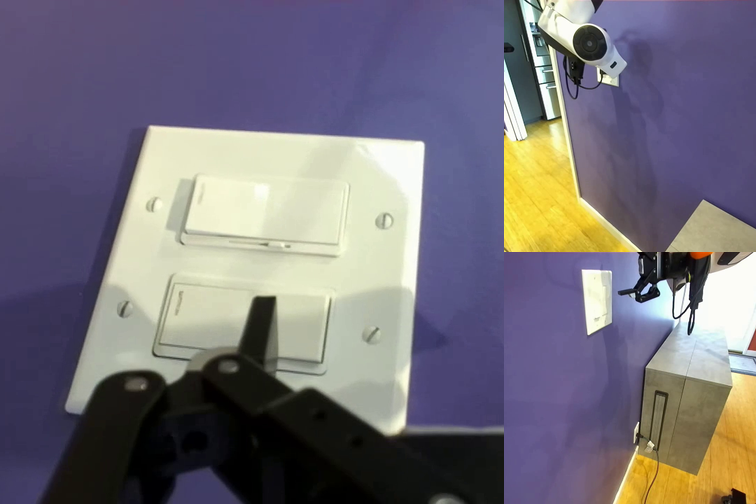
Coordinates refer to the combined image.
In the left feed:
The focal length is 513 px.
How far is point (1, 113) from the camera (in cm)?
25.0
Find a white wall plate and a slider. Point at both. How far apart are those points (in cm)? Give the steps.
White wall plate: at (263, 267), depth ~ 20.1 cm
Slider: at (279, 245), depth ~ 20.2 cm
Gap across the image ~ 1.1 cm
Depth gap = 20.2 - 20.1 = 0.1 cm
Straight-line distance = sqrt(gap across the image**2 + depth gap**2) = sqrt(1.1**2 + 0.1**2) = 1.1 cm
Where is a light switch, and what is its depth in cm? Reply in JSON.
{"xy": [214, 318], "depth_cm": 19.5}
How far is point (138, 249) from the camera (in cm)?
21.1
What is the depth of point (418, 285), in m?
0.198
